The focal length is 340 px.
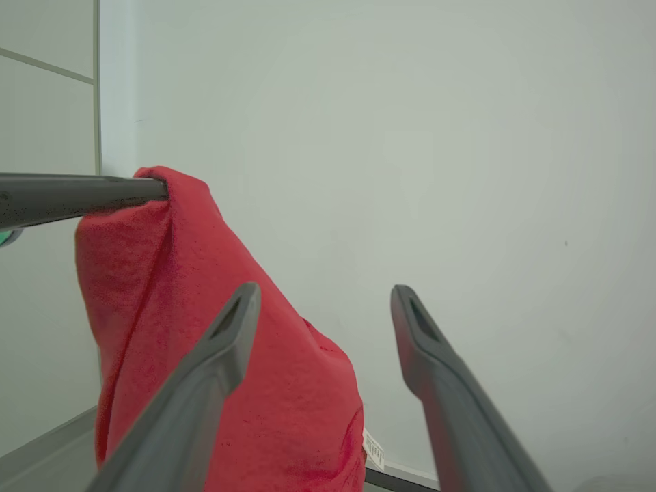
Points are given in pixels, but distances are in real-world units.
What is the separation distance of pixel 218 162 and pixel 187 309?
0.753m

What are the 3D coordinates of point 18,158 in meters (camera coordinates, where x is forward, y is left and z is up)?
(0.689, 0.648, 0.184)

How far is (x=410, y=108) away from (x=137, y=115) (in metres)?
0.753

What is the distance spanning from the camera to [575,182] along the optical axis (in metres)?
0.557

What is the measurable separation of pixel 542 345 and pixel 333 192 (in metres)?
0.506

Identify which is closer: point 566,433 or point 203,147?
point 566,433

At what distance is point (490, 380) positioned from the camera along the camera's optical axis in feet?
2.062

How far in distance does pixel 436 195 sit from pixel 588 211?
0.253 meters

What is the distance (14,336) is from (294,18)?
2.958 ft

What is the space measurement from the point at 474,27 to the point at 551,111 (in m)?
0.201

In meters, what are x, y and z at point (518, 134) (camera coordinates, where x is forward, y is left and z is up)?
(0.587, -0.332, 0.193)

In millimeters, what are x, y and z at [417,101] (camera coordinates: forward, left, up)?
(652, -169, 274)

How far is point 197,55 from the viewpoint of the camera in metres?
0.845

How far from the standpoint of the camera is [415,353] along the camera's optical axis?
80 mm

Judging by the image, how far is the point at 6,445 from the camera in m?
0.648

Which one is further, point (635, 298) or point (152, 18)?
point (152, 18)

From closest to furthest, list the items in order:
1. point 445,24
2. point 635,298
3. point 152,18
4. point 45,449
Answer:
point 635,298, point 445,24, point 45,449, point 152,18

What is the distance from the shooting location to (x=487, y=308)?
0.625 m

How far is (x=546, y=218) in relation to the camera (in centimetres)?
57.7

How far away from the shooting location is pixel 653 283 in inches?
20.38

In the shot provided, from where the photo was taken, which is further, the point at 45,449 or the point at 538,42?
the point at 45,449

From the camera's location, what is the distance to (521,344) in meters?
0.605

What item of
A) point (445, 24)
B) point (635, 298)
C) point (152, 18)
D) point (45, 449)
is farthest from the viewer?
point (152, 18)
